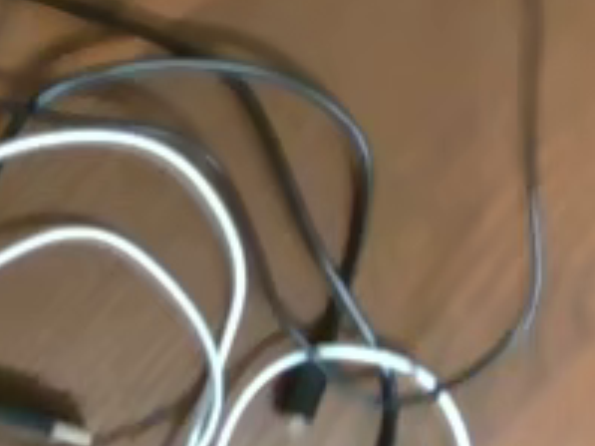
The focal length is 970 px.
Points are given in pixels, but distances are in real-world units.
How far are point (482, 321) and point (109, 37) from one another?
16.3 cm

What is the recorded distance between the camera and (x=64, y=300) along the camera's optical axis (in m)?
0.309

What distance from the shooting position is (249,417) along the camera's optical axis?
0.328 m

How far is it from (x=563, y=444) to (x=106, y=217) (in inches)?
7.28

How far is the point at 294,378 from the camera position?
1.094ft

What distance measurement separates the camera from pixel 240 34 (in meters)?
0.331

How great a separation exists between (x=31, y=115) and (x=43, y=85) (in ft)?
0.035

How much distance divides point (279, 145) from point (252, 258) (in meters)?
0.039

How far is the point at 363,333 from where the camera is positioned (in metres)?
0.341

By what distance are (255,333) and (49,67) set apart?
0.366 ft

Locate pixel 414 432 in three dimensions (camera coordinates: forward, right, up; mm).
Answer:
(348, 39, -74)

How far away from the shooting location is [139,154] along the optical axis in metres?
0.318

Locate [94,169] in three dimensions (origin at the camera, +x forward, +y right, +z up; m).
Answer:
(0.313, -0.067, 0.018)

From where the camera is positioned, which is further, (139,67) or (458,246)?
(458,246)

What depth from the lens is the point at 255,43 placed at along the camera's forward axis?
333mm

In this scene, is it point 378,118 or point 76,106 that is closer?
point 76,106

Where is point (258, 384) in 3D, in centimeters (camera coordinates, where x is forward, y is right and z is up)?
(32.8, -1.4, -5.5)

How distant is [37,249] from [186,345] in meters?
0.059

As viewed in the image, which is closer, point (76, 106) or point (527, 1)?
point (76, 106)

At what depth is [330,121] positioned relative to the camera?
0.341m

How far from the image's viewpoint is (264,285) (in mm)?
331
